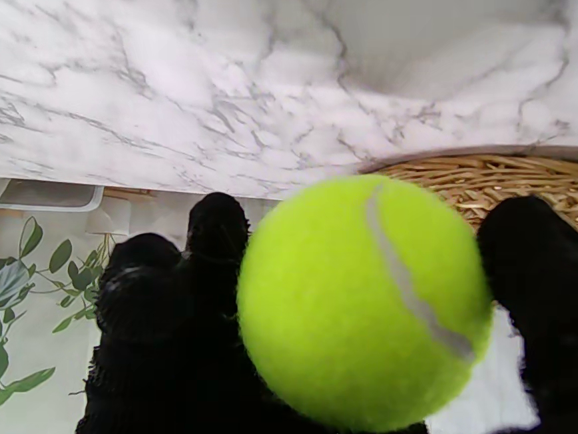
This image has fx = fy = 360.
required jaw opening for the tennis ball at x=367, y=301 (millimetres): 58
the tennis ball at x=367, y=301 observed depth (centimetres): 7.6
